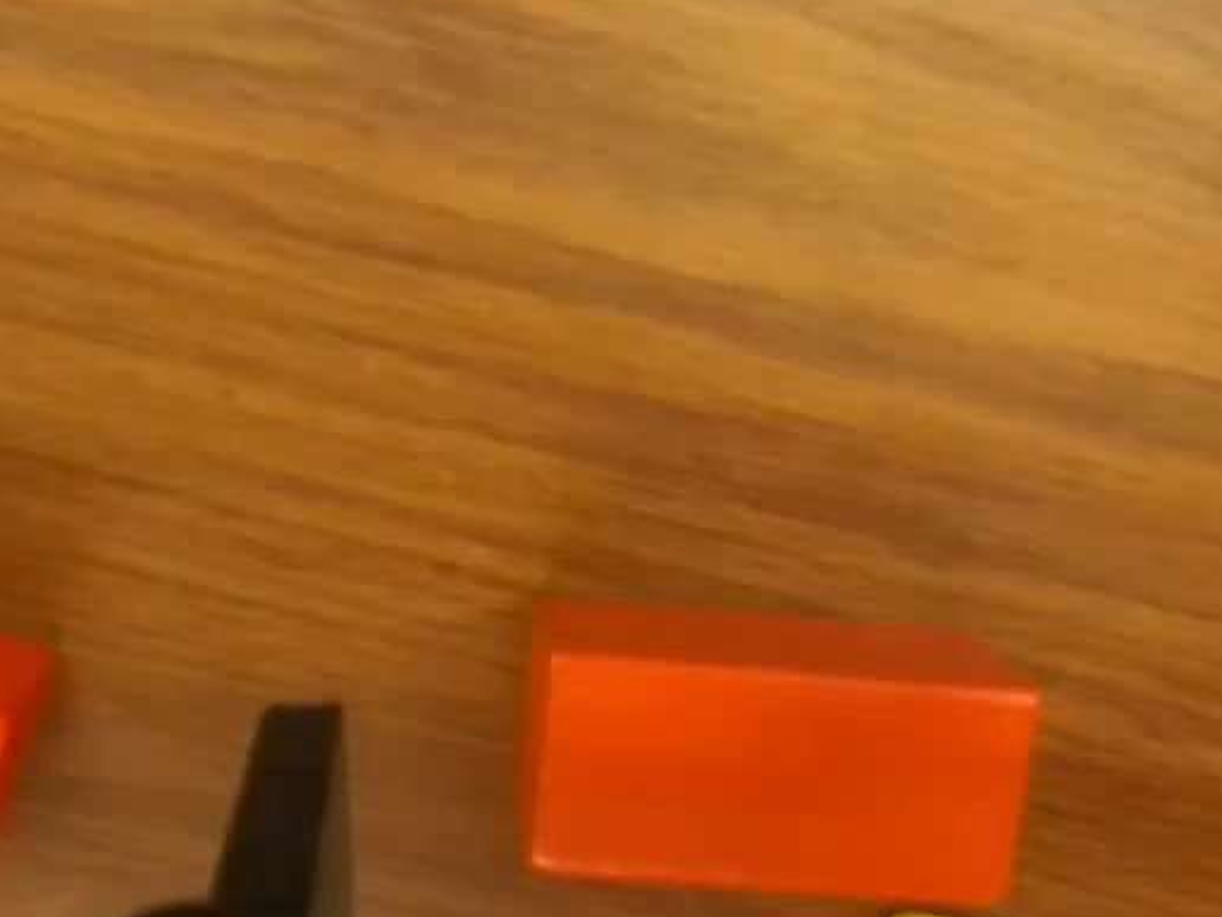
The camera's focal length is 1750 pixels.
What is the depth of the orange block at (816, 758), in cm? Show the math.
Physical size ≈ 6.1 cm
Edges: (527, 734), (1028, 777)
Size in pixels = √((1028 - 527)² + (777 - 734)²) = 503 px
Distance = focal length · physical size / size in pixels = 1750 · 6.1 / 503 = 21.2 cm
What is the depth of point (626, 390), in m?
0.23
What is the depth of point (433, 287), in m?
0.23
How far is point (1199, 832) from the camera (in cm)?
24.9
